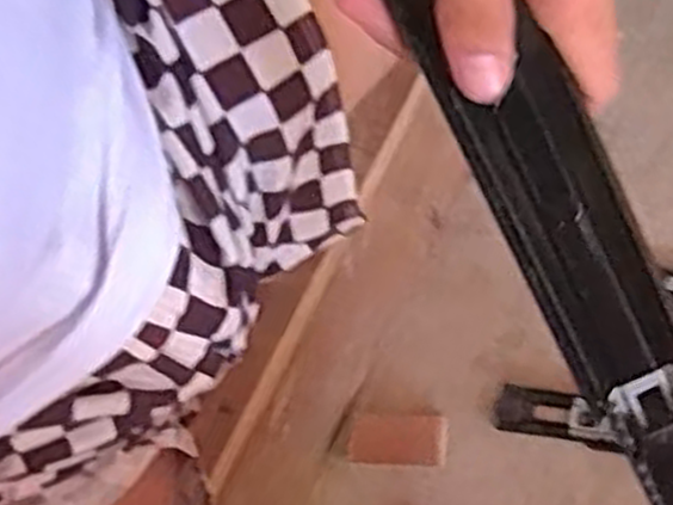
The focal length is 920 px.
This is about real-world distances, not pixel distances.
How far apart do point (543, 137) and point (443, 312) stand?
16.37 inches

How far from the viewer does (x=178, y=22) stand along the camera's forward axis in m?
0.441

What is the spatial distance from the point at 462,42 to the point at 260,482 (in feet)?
1.240

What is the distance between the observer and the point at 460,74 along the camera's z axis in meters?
0.307

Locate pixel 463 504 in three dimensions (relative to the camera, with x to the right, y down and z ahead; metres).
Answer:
(0.089, 0.183, 0.661)

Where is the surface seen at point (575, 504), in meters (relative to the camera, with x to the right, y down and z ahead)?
(0.168, 0.181, 0.636)

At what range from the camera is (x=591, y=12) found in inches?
11.36

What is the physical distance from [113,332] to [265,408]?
188 mm

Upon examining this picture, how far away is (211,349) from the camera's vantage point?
1.449 ft

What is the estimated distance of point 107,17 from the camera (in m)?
0.433

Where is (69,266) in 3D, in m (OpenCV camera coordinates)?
(-0.093, 0.008, 0.388)

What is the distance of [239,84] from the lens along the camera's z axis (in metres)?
0.451

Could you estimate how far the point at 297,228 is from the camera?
53.9cm

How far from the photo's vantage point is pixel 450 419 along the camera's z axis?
683mm

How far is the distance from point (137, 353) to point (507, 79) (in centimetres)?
19.8

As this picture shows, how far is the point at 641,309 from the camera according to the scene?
1.023 feet
